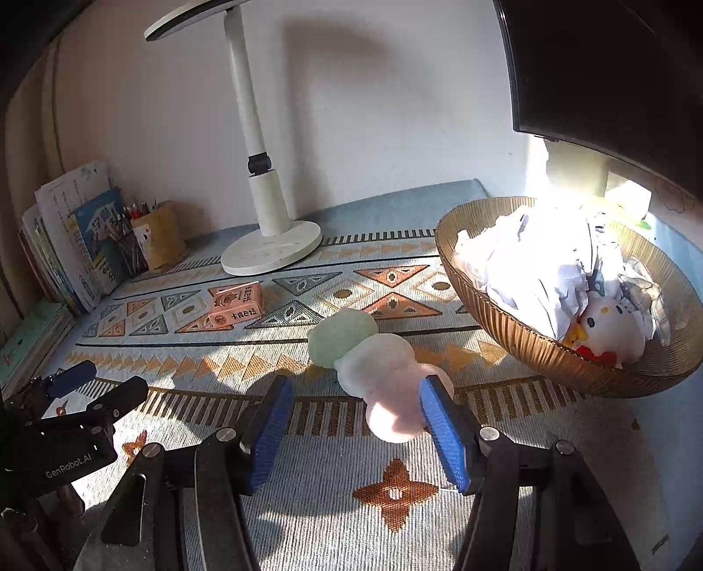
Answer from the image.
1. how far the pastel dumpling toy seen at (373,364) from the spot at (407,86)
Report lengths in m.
0.410 m
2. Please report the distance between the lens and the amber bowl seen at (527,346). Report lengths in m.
0.112 m
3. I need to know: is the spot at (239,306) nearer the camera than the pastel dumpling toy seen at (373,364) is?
no
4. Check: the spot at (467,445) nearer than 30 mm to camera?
no
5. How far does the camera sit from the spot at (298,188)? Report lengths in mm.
425 mm
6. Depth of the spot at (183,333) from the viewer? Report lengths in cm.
25.8 cm
